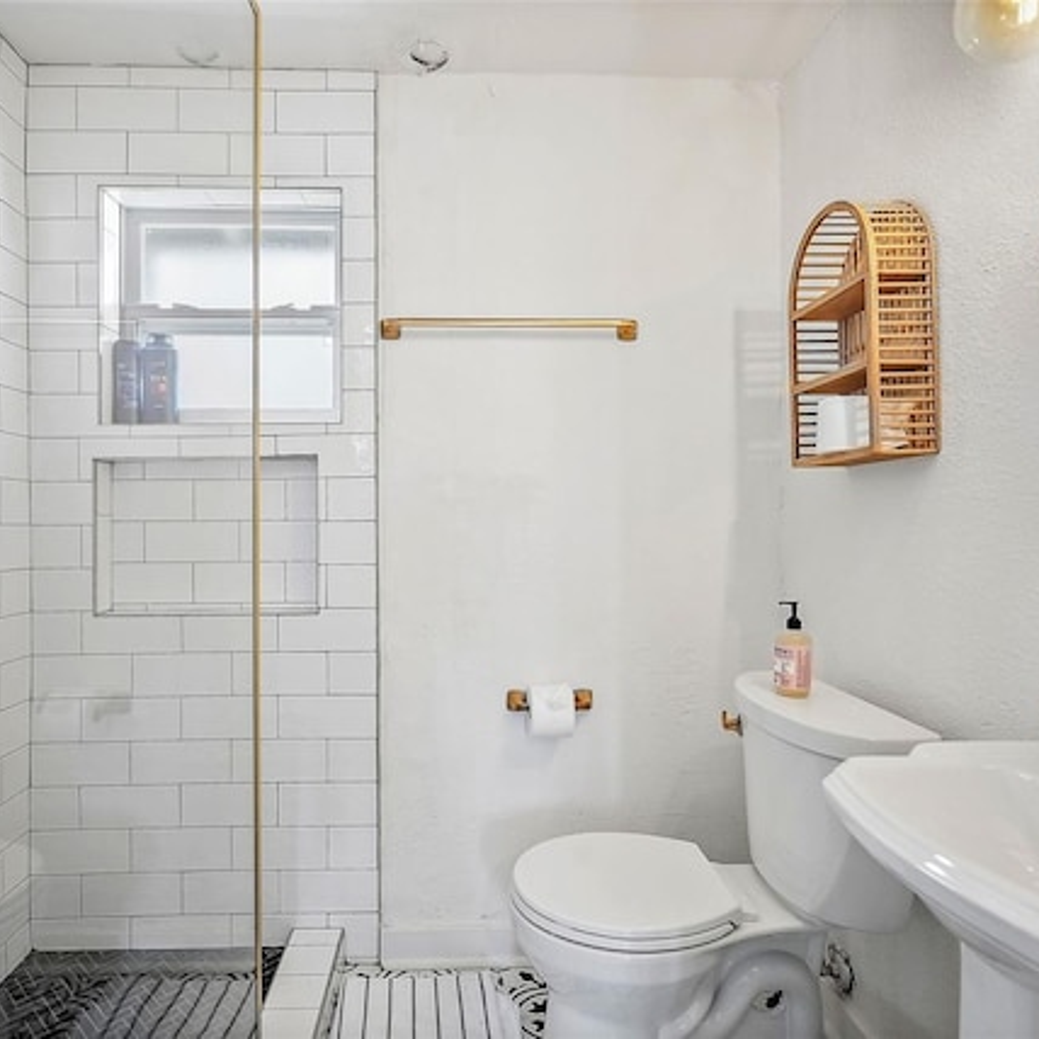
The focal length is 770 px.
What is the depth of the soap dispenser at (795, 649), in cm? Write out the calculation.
Edge pixels: (794, 600), (791, 698)
Real span ≈ 18.5 cm
Span in pixels = sqrt((794 - 791)^2 + (698 - 600)^2) = 98 px
Distance from the camera = focal length * real span / span in pixels = 770 * 18.5 / 98 = 145.4 cm
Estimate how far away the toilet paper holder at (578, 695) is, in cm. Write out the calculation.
Edge pixels: (505, 701), (594, 699)
Real span ≈ 21.4 cm
Span in pixels = sqrt((594 - 505)^2 + (701 - 699)^2) = 89 px
Distance from the camera = focal length * real span / span in pixels = 770 * 21.4 / 89 = 185.1 cm
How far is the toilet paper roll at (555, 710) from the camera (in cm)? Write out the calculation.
Edge pixels: (552, 683), (552, 737)
Real span ≈ 12.8 cm
Span in pixels = 737 - 683 = 54 px
Distance from the camera = focal length * real span / span in pixels = 770 * 12.8 / 54 = 182.5 cm
